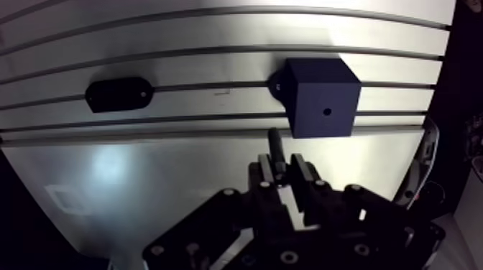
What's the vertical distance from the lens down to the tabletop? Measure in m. The camera is at 0.327 m.
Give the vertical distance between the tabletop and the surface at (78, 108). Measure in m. Its height is 0.000 m.
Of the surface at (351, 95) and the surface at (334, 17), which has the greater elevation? It's the surface at (351, 95).
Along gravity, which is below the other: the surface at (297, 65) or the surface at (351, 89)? The surface at (297, 65) is lower.
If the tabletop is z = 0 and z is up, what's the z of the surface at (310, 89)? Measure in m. It's 0.069 m up.
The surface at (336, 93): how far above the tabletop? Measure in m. Its height is 0.068 m.
